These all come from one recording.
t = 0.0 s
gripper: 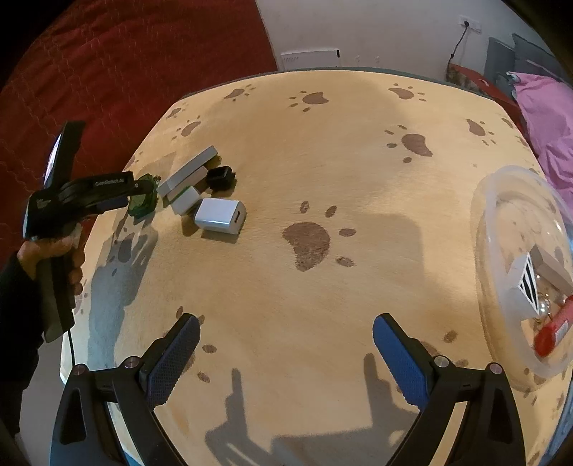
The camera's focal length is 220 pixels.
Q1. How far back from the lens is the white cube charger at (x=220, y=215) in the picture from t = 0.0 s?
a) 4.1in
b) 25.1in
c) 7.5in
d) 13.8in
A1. c) 7.5in

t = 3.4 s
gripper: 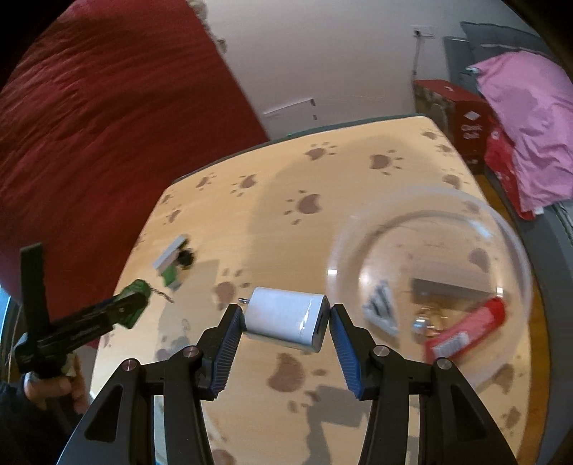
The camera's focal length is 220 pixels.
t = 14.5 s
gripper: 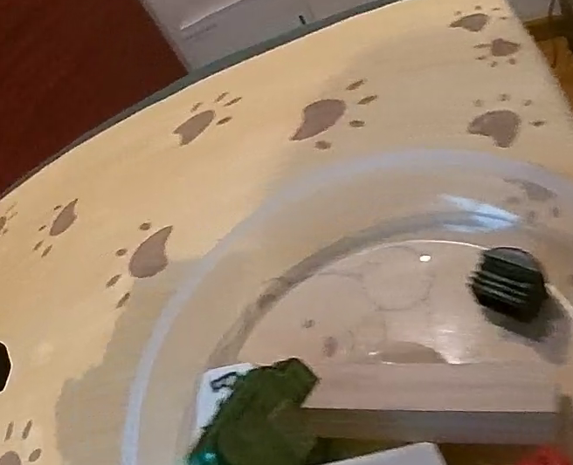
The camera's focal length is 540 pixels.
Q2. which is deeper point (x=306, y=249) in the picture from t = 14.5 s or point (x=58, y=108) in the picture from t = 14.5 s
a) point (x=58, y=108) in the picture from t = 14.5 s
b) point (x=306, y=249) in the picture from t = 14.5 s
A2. a) point (x=58, y=108) in the picture from t = 14.5 s

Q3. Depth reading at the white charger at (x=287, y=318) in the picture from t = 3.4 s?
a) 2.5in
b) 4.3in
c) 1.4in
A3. b) 4.3in

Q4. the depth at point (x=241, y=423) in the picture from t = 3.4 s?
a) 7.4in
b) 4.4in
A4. a) 7.4in

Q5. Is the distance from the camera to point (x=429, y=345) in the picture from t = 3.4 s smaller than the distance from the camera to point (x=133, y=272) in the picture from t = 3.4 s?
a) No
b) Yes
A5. b) Yes

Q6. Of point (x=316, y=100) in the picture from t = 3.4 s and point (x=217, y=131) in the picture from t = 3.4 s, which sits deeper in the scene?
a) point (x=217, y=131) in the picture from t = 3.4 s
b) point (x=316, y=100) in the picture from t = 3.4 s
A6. b) point (x=316, y=100) in the picture from t = 3.4 s

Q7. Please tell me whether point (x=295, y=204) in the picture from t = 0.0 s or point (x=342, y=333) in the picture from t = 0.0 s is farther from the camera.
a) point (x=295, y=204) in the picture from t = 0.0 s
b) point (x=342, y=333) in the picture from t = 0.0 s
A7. a) point (x=295, y=204) in the picture from t = 0.0 s

